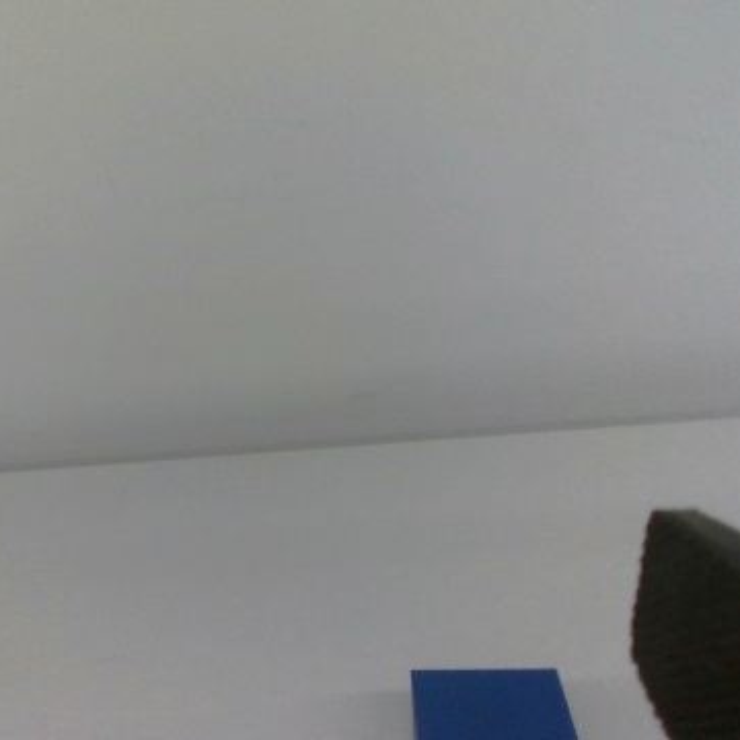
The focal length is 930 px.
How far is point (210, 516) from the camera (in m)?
0.54
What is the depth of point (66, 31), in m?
0.55
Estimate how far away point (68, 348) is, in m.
0.63
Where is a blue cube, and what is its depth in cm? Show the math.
Position in the image: (494, 704)
Edges: (414, 704), (568, 704)
Span in the image = 568 - 414 = 154 px
Actual span ≈ 5.2 cm
Distance = focal length × actual span / span in the image = 930 × 5.2 / 154 = 31.4 cm
